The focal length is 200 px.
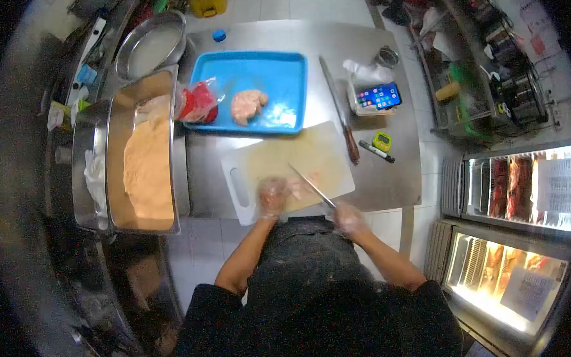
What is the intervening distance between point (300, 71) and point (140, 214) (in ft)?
2.486

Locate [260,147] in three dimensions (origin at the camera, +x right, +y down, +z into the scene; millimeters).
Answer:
(-79, -96, 610)

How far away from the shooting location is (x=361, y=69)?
529 mm

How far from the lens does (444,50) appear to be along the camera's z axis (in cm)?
109.2

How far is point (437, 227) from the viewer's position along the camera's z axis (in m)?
1.254

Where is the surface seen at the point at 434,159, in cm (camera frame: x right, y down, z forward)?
(132.5, -16.1, 139.6)

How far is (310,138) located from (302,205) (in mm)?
212

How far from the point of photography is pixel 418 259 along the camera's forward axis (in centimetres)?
137.5

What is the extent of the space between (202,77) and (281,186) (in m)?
0.460

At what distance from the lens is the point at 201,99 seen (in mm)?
478

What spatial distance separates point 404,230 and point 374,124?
3.683 ft

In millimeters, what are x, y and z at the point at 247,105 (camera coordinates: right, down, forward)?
(-116, -222, 574)

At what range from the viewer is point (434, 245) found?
124.2 centimetres

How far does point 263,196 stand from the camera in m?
0.558

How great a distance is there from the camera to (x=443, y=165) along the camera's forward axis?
4.276 ft

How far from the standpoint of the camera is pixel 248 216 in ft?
2.028
